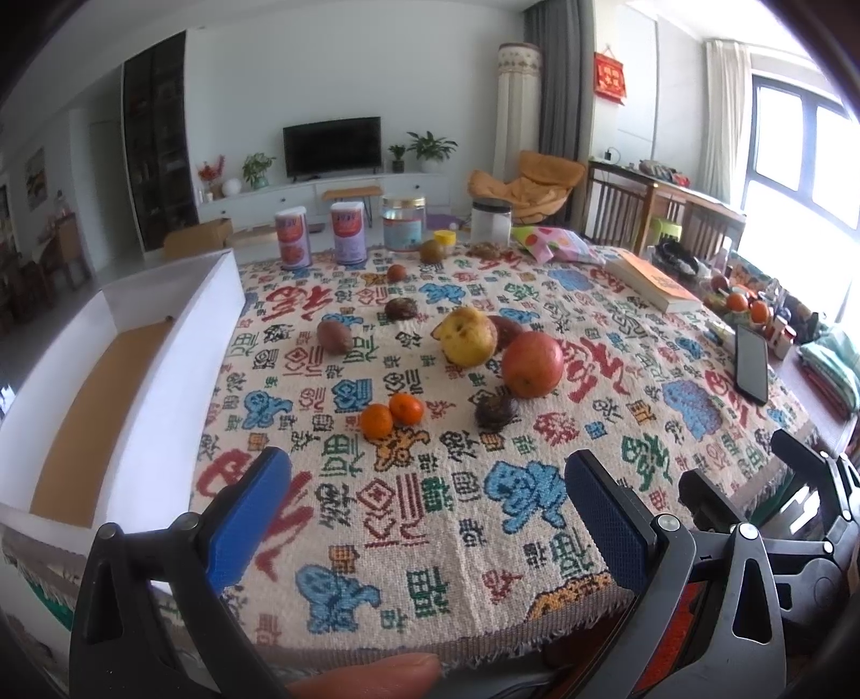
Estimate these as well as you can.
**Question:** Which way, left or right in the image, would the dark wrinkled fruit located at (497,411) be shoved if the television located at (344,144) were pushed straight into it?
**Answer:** right

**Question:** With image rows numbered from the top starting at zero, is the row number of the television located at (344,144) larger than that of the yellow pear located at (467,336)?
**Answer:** no

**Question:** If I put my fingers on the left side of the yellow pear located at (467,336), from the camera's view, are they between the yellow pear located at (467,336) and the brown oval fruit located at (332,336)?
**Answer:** yes

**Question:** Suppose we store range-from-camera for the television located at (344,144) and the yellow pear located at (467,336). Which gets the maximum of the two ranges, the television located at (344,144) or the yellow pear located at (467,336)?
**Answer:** the television

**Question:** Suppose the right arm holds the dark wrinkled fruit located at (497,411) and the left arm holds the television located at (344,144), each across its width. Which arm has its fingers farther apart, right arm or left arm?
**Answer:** left arm

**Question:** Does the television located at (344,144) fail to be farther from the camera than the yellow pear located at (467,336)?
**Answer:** no

